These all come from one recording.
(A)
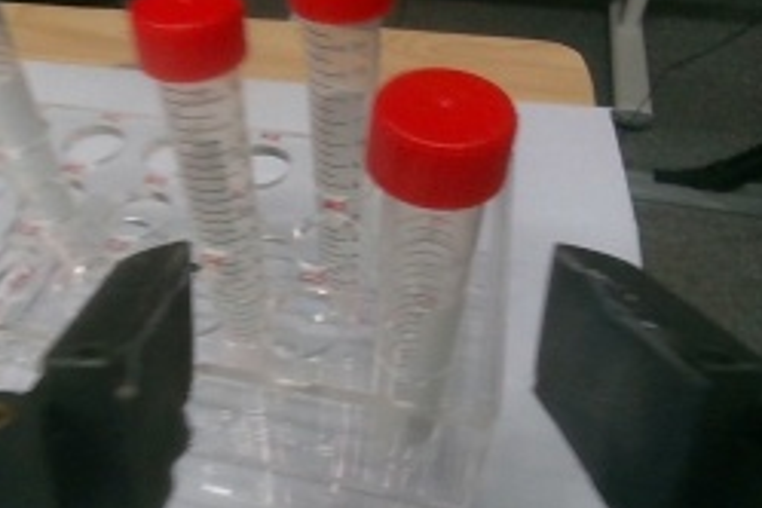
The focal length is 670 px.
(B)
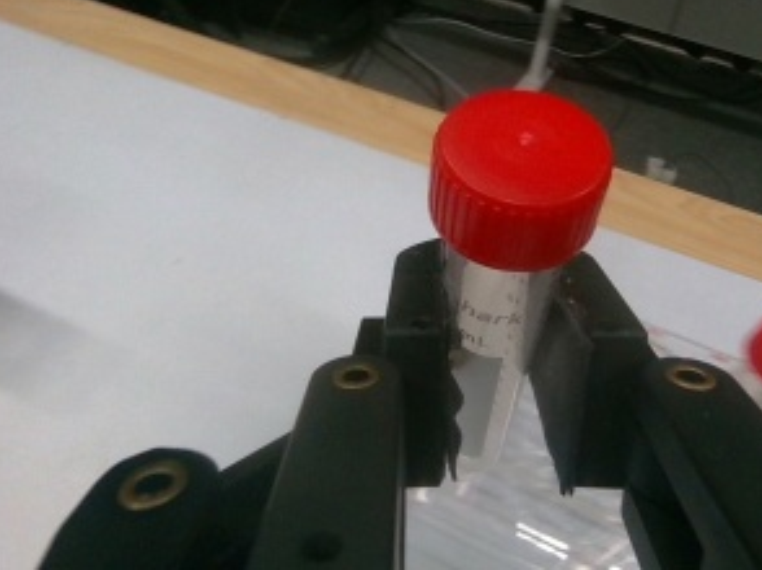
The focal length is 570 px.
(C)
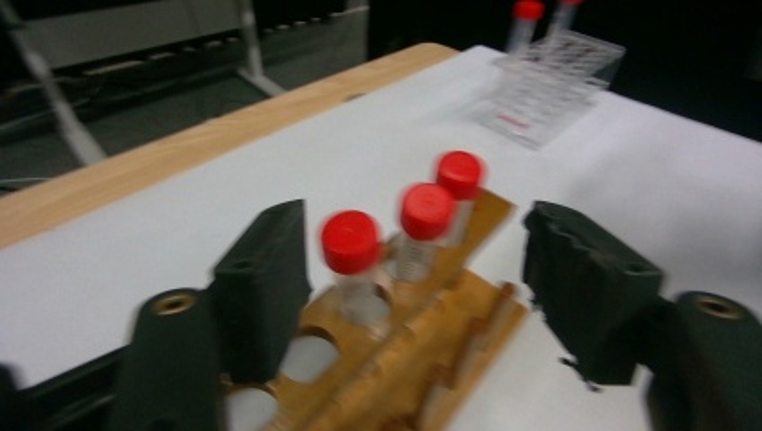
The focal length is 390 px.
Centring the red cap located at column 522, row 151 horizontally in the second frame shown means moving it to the left.
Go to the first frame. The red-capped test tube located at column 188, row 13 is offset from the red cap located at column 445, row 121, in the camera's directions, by 39 mm left, 24 mm up and 25 mm forward.
